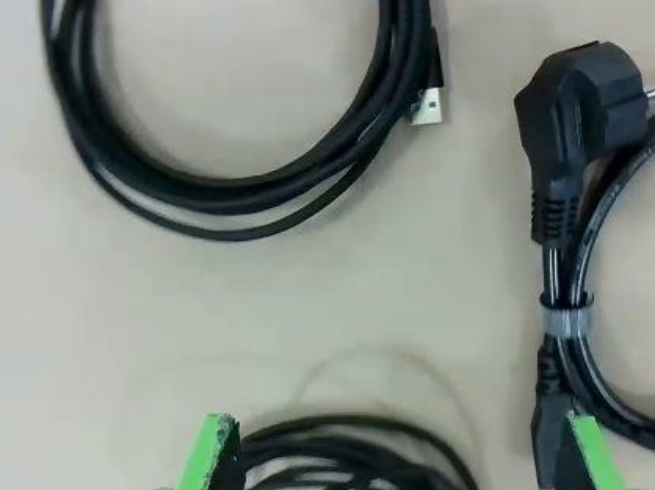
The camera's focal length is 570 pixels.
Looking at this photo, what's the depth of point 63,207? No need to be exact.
Approx. 227 millimeters.

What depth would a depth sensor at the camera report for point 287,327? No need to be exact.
Approx. 224 millimeters.

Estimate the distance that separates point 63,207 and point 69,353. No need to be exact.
Approx. 69 millimeters.

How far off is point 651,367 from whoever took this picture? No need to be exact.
Approx. 203 millimeters.

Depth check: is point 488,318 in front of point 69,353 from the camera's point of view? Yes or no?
Yes.

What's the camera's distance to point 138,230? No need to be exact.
Approx. 224 millimeters.

